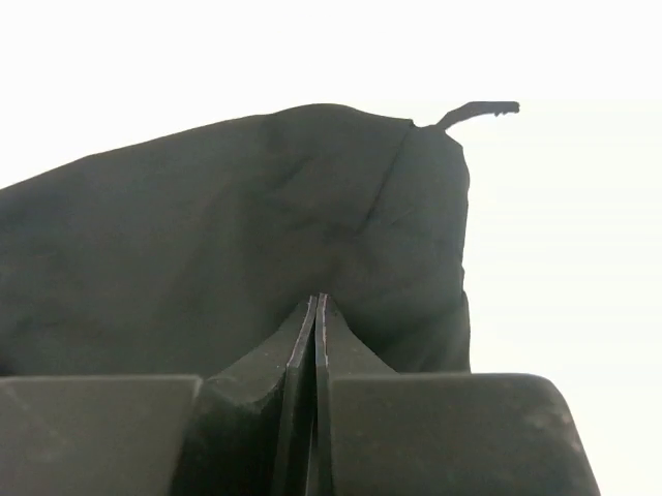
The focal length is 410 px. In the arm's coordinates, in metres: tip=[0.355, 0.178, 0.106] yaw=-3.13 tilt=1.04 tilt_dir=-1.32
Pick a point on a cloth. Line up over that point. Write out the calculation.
Cloth: pixel (239, 228)
Going straight down, the gripper lands at: (351, 302)
Error right in the image ≈ -0.056 m
Error up in the image ≈ 0.037 m
Image right, in the arm's axes = (cos(yaw), sin(yaw)) = (cos(-3.13), sin(-3.13)) = (-1.000, -0.012)
Image up, in the arm's axes = (-sin(yaw), cos(yaw)) = (0.012, -1.000)
Move = error right × image right + error up × image up = -0.056 × (-1.000, -0.012) + 0.037 × (0.012, -1.000) = (0.056, -0.036) m
New position = tip + move = (0.355, 0.178) + (0.056, -0.036) = (0.411, 0.142) m
Distance to move = √(0.056² + (-0.036)²) = 0.067 m
Already lined up (within 0.02 m)? 0.067 ≥ 0.02, so no
